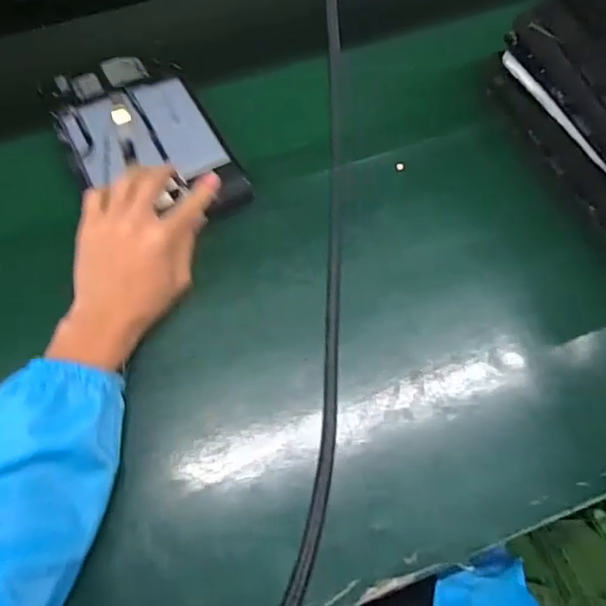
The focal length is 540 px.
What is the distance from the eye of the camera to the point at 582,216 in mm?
536

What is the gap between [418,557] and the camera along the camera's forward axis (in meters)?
0.436

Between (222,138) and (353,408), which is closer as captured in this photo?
(353,408)

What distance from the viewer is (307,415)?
1.535 ft

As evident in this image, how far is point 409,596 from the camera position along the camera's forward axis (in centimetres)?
64.6

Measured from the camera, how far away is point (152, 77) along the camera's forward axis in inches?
21.63

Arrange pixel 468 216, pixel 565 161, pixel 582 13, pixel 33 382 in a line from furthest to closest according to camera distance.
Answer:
pixel 468 216 > pixel 565 161 > pixel 582 13 > pixel 33 382

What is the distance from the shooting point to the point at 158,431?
0.444m

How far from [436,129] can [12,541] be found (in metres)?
0.530

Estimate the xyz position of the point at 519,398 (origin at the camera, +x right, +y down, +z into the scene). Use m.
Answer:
(0.177, 0.074, 0.481)

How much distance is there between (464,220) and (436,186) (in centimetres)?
4.9

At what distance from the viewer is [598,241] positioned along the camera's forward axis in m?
0.530

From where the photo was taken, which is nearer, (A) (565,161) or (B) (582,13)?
(B) (582,13)

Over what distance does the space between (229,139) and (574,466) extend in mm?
412

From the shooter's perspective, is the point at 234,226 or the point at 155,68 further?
the point at 155,68

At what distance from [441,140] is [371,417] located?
1.021ft

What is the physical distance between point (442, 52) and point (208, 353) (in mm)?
396

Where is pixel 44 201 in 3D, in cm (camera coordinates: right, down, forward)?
(-38.1, -15.1, 74.3)

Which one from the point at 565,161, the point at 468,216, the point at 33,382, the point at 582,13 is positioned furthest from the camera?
the point at 468,216

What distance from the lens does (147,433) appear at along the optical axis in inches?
17.34

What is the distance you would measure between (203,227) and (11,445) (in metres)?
0.236

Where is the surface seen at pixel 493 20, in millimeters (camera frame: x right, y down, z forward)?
(197, -295, 537)

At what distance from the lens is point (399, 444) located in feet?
1.536
